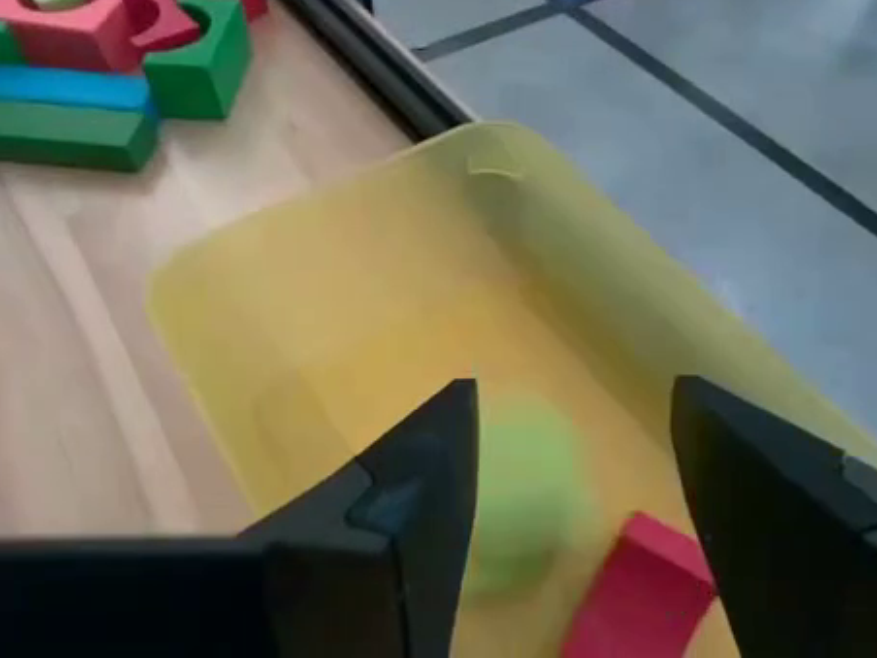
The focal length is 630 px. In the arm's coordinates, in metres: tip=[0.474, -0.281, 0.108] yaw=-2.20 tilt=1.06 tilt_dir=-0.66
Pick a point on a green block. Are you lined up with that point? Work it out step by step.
Green block: pixel (530, 493)
Spot straight below the gripper: (523, 580)
Error right in the picture ≈ 0.002 m
Error up in the picture ≈ 0.024 m
Picture right, in the arm's axes = (cos(yaw), sin(yaw)) = (cos(-2.20), sin(-2.20)) = (-0.589, -0.808)
Picture up, in the arm's axes = (-sin(yaw), cos(yaw)) = (0.808, -0.589)
Move = error right × picture right + error up × picture up = 0.002 × (-0.589, -0.808) + 0.024 × (0.808, -0.589) = (0.018, -0.016) m
New position = tip + move = (0.474, -0.281) + (0.018, -0.016) = (0.492, -0.297) m
Length of the move = √(0.018² + (-0.016)²) = 0.024 m
Lined up (within 0.02 m)? 0.024 ≥ 0.02, so no
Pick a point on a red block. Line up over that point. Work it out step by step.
Red block: pixel (647, 571)
Spot straight below the gripper: (523, 580)
Error right in the picture ≈ 0.030 m
Error up in the picture ≈ -0.004 m
Picture right, in the arm's axes = (cos(yaw), sin(yaw)) = (cos(-2.20), sin(-2.20)) = (-0.589, -0.808)
Picture up, in the arm's axes = (-sin(yaw), cos(yaw)) = (0.808, -0.589)
Move = error right × picture right + error up × picture up = 0.030 × (-0.589, -0.808) + (-0.004) × (0.808, -0.589) = (-0.021, -0.022) m
New position = tip + move = (0.474, -0.281) + (-0.021, -0.022) = (0.453, -0.303) m
Length of the move = √((-0.021)² + (-0.022)²) = 0.030 m
Lined up already (within 0.02 m)? 0.030 ≥ 0.02, so no
